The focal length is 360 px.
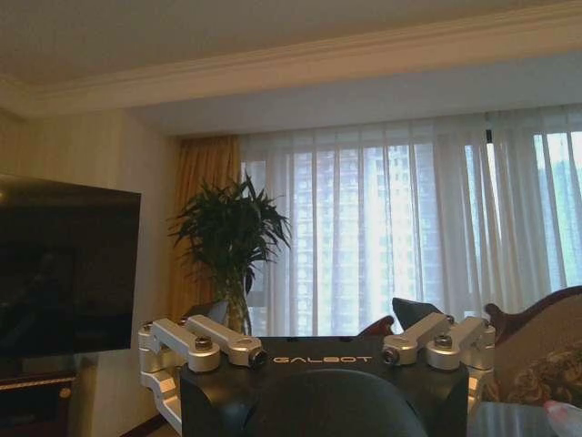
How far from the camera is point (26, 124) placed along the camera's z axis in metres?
2.587

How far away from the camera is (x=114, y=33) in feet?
6.595

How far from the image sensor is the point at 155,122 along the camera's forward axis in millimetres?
2627

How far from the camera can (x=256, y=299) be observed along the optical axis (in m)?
2.871

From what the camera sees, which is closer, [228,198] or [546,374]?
[546,374]

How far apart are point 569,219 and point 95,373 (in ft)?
10.742

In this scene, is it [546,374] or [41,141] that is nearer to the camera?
[546,374]

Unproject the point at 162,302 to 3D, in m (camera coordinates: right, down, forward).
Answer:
(-1.003, 0.634, 2.783)

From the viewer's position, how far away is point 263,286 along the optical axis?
9.441 feet

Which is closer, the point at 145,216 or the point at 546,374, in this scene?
the point at 546,374

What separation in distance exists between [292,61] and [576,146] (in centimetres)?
212.4

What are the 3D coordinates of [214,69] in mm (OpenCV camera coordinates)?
(-485, -959, 2256)

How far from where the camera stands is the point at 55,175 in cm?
244.2

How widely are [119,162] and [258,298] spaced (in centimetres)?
142.6

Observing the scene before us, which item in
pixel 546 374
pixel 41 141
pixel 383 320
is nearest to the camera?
pixel 546 374

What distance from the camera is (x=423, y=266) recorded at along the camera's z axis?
2618mm

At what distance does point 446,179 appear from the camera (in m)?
2.687

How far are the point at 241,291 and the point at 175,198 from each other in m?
1.213

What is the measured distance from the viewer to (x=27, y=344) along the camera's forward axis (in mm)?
1768

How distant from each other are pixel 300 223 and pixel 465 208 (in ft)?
4.075

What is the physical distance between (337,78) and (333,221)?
1.127 meters

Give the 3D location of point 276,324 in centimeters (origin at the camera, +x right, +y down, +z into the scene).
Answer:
(-11.0, 80.5, 279.3)

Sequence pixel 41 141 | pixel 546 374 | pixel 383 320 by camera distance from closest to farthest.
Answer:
pixel 546 374
pixel 383 320
pixel 41 141
